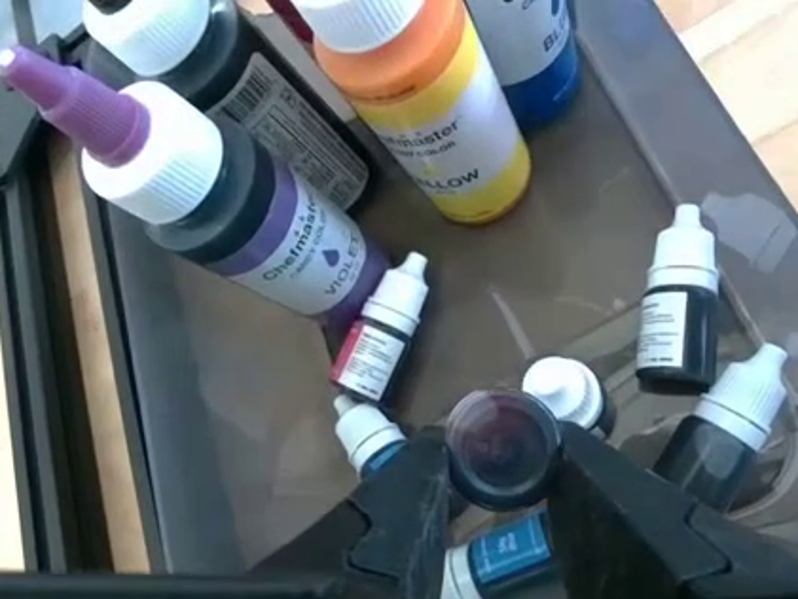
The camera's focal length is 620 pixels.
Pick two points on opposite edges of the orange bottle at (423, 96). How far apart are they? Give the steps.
True size ≈ 3.3 cm
Opposite edges: (367, 121), (490, 67)
Size in pixels = √((490 - 367)² + (121 - 67)²) = 134 px
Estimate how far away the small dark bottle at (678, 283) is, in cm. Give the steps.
True size ≈ 5.1 cm
Opposite edges: (675, 394), (681, 206)
Size in pixels = √((681 - 675)² + (394 - 206)²) = 188 px
Distance = focal length × true size / size in pixels = 620 × 5.1 / 188 = 16.8 cm
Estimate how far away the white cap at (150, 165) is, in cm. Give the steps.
True size ≈ 2.7 cm
Opposite edges: (125, 209), (188, 103)
Size in pixels = √((188 - 125)² + (209 - 103)²) = 123 px
Distance = focal length × true size / size in pixels = 620 × 2.7 / 123 = 13.6 cm
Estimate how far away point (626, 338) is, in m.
0.179
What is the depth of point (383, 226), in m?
0.218
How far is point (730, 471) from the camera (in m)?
0.143
